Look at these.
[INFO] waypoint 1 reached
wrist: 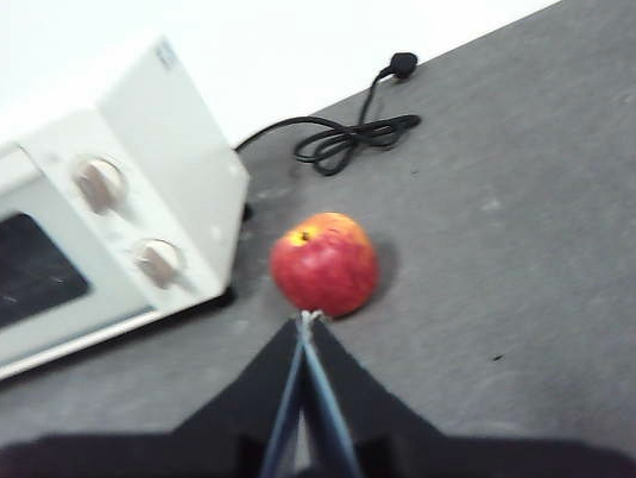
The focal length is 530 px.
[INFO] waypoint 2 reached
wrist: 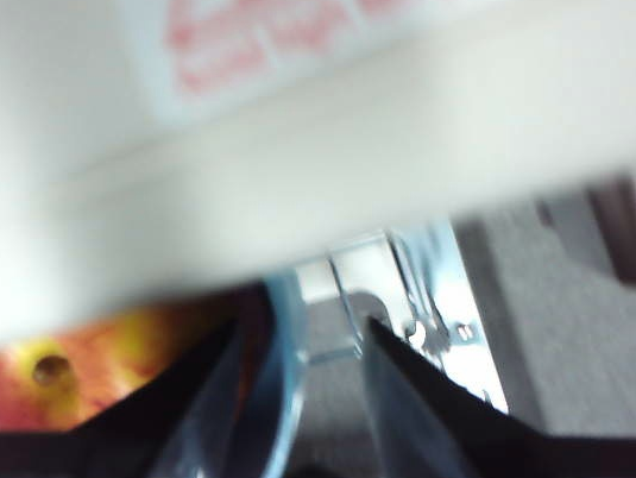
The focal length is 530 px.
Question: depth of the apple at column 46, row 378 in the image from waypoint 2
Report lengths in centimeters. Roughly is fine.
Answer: around 13 centimeters

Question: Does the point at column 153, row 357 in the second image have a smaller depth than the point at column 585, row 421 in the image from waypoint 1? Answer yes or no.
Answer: yes

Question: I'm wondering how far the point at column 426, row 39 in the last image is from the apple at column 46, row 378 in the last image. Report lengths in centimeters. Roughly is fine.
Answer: around 12 centimeters

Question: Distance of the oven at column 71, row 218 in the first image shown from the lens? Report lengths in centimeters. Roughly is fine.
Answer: around 39 centimeters

